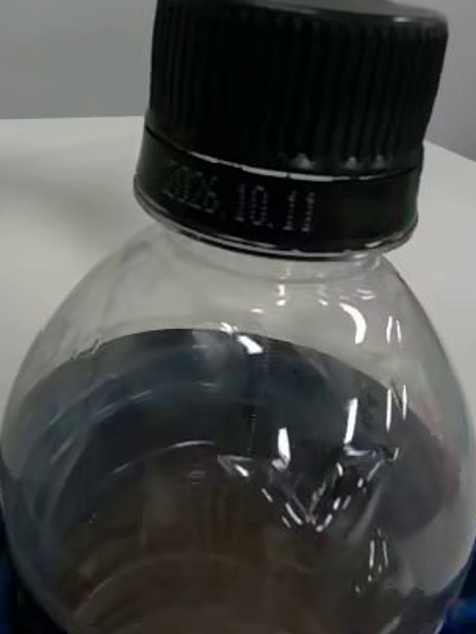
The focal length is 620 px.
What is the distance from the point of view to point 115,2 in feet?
3.715

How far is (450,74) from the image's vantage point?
1562 mm

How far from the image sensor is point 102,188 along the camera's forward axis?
51.2 centimetres

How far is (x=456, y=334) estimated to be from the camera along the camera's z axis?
0.371m

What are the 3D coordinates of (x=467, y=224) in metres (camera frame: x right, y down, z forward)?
(0.196, -0.079, 0.529)

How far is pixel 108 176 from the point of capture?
0.541 meters

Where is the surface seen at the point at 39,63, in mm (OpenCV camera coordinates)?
(-380, -487, 1134)

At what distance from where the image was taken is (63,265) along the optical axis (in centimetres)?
38.8

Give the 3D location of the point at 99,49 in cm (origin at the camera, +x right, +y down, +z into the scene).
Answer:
(-27.2, -52.7, 116.7)

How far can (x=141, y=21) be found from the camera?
1173 millimetres

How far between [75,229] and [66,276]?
2.89 inches

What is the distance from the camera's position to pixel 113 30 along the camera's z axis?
3.806 ft

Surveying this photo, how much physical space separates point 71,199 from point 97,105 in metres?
0.830

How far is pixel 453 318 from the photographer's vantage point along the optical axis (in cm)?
38.7

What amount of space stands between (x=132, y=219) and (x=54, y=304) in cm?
13.6
